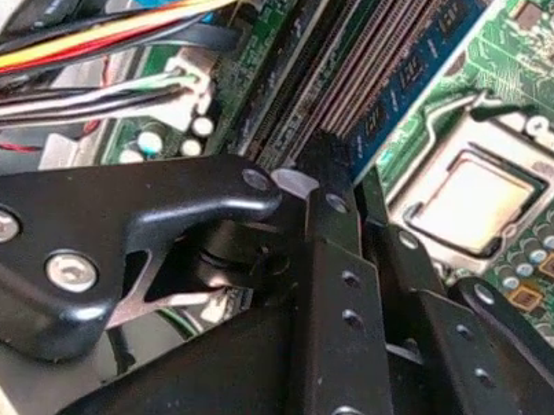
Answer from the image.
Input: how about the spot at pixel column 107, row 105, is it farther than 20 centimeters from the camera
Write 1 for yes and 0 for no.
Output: 0
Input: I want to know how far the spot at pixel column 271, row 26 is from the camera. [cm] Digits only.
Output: 16.0
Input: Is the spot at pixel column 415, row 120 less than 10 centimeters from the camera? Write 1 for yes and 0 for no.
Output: 0
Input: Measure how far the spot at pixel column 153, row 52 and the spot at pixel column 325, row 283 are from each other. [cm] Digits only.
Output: 10.5
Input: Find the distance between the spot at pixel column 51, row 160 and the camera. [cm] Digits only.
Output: 19.6
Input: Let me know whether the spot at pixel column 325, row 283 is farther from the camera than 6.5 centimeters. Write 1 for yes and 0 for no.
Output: 1
